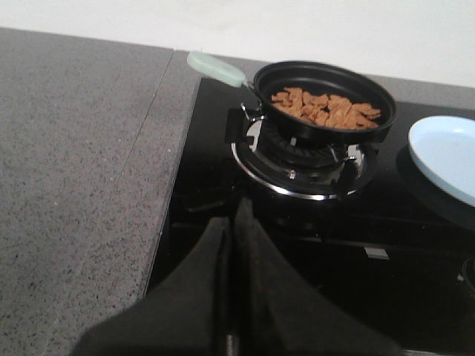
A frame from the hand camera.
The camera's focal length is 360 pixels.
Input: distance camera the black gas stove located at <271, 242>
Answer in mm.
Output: about 106 mm
